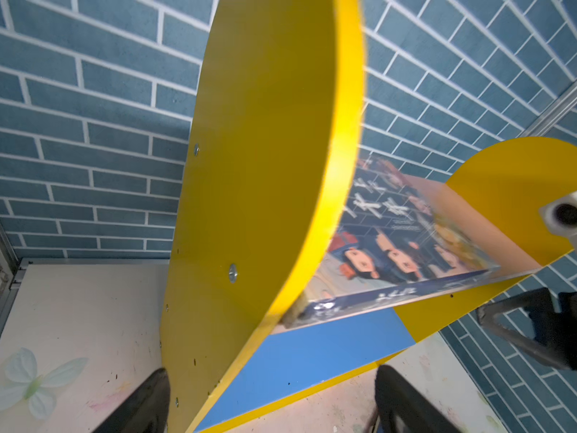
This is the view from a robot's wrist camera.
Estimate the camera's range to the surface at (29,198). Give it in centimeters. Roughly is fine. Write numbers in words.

Forty centimetres.

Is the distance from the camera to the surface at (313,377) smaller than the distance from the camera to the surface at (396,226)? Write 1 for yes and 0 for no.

0

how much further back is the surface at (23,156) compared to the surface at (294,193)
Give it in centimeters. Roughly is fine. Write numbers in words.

Twenty-seven centimetres.

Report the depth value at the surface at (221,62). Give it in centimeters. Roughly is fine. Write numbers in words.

Seventeen centimetres.

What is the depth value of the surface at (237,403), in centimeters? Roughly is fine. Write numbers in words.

Thirty-one centimetres.

